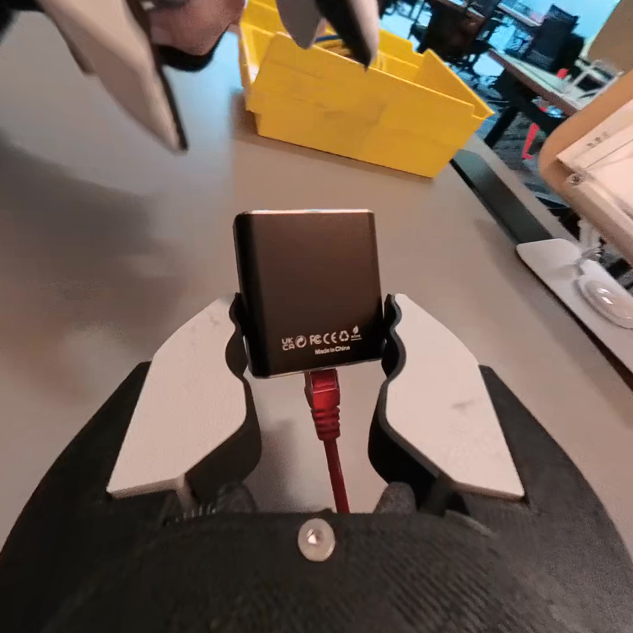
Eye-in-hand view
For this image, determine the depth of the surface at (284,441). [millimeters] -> 185
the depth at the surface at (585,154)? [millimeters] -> 329
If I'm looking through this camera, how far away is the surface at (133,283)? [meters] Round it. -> 0.21
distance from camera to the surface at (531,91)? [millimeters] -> 1724
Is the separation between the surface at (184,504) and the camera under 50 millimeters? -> no
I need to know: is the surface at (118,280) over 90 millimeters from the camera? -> yes
